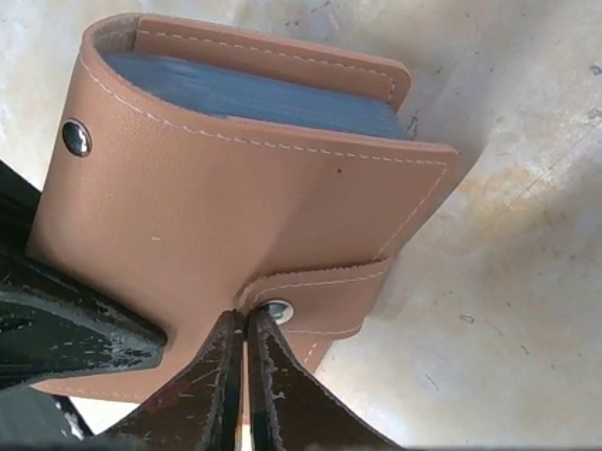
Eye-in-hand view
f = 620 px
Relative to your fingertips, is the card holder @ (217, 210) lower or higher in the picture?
higher

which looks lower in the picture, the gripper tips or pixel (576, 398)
pixel (576, 398)

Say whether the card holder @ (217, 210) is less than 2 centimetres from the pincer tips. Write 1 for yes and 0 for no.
0

